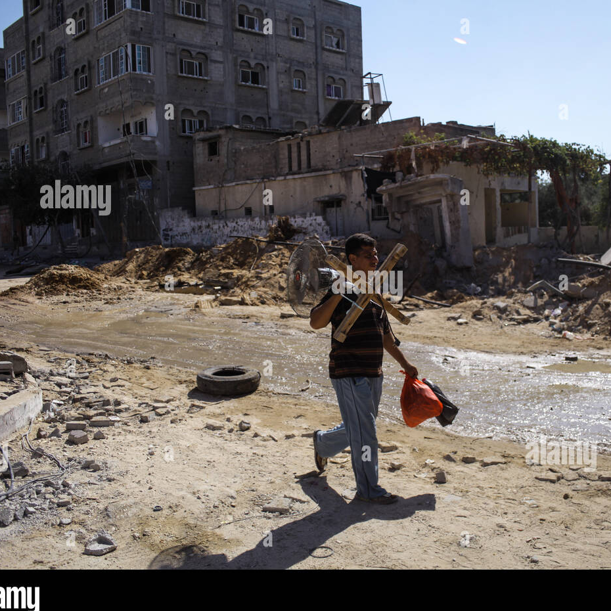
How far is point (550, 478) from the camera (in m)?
5.141
